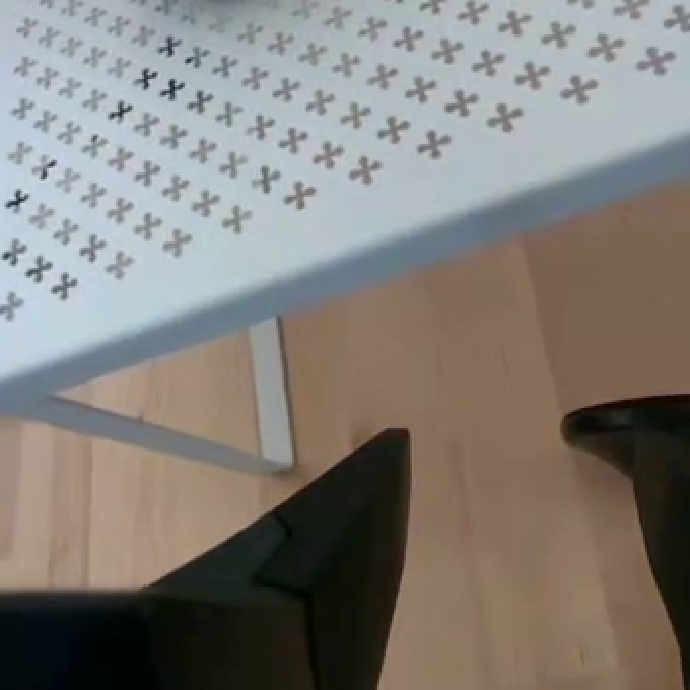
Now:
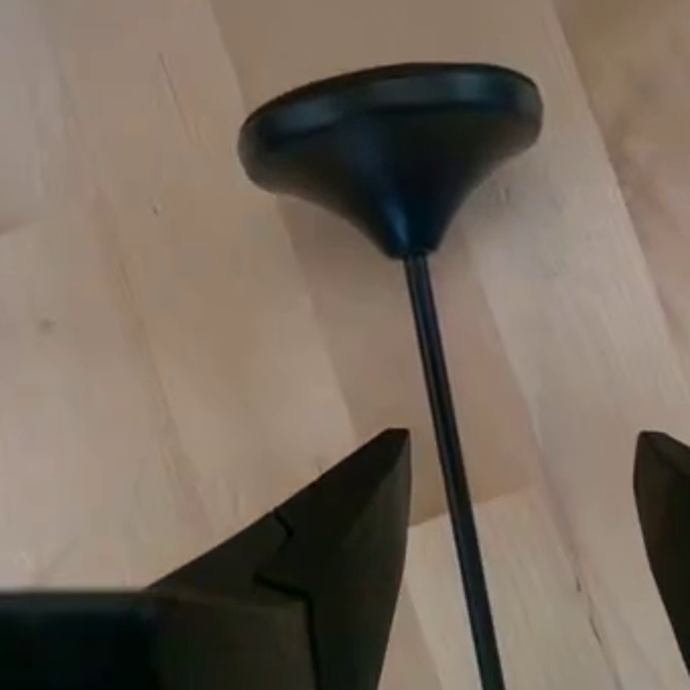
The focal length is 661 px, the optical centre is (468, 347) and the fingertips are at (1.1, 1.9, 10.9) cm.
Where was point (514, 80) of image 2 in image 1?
out of view
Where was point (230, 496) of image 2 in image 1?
[515, 663]
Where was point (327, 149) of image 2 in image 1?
[624, 438]
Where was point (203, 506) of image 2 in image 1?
[496, 666]
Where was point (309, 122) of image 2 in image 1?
[614, 422]
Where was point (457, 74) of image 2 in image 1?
out of view
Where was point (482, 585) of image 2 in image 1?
out of view
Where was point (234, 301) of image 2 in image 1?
[535, 516]
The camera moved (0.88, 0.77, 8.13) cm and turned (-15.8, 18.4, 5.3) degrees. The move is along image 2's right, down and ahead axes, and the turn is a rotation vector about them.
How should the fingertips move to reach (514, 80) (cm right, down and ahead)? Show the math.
Match in image 1: out of view, so can't triangulate
Estimated depth ≈ 13.3 cm
Right of the camera = (x - centre x) × depth / focal length = (514 - 468) × 13.3 / 661 = 0.9 cm
Down from the camera = (y - centre y) × depth / focal length = (80 - 347) × 13.3 / 661 = -5.4 cm
From the fingertips = (right, down, depth) - fingertips = (0.9, -5.4, 13.3) - (1.1, 1.9, 10.9) = (-0.2, -7.3, 2.4) cm
Would the fingertips close on that exact spot? no
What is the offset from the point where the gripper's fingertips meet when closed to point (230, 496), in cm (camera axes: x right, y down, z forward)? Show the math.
Match in image 1: (515, 663)
Lens distortion: small
Corrected for the turn = (515, 663) rotated by (15.8, -18.4, -5.3) degrees = (323, 468)
Parallax in x = 323 - 230 = 93 px
Pixels from centre = 323 - 468 = -145 px
Depth = (focal length × move right - pixels from centre × move ahead) / parallax = (661 × 0.88 - (-145) × 8.13) / 93 = (581.68 - (-1178.85)) / 93 = 1760.53 / 93 = 18.9 cm
Right of the camera = (x - centre x) × depth / focal length = (230 - 468) × 18.9 / 661 = -6.8 cm
Down from the camera = (y - centre y) × depth / focal length = (496 - 347) × 18.9 / 661 = 4.3 cm
From the fingertips = (right, down, depth) - fingertips = (-6.8, 4.3, 18.9) - (1.1, 1.9, 10.9) = (-7.9, 2.4, 8.0) cm
Would the fingertips close on that exact spot? no
